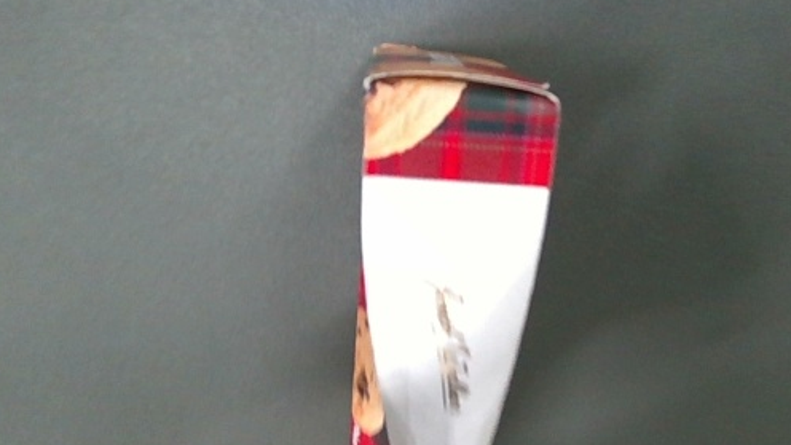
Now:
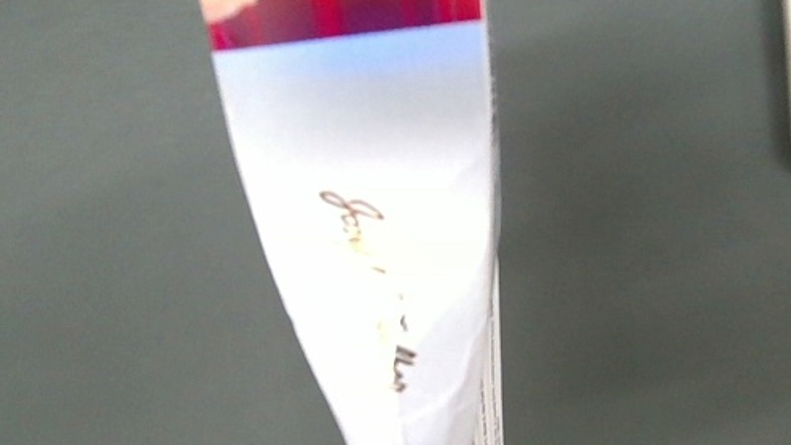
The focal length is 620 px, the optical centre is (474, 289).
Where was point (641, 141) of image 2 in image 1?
[777, 71]
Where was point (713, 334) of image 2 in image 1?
out of view
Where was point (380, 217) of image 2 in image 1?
moved
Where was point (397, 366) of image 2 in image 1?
moved
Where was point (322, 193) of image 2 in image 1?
moved
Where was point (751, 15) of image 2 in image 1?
out of view
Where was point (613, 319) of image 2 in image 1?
[760, 398]
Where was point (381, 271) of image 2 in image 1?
moved
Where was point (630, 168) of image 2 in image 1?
[761, 128]
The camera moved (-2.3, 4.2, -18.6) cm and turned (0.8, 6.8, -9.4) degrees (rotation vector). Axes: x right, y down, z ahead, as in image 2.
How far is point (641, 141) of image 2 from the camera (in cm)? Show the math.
Same point in image 1: (777, 71)
Lens distortion: small
Without the rotation = (777, 71) rotated by (-0.8, -6.8, 9.4) degrees = (718, 135)
Shift in x = 718 - 641 = 77 px
Pixels from centre = 718 - 474 = 244 px
Depth = (focal length * move right - pixels from centre * move ahead) / shift = (620 * (-2.3) - 244 * (-18.6)) / 77 = (-1426 - (-4538.4)) / 77 = 3112.4 / 77 = 40.4 cm
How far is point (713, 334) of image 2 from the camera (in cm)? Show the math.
Same point in image 1: out of view, so can't triangulate
Depth by eye ≈ 46.3 cm
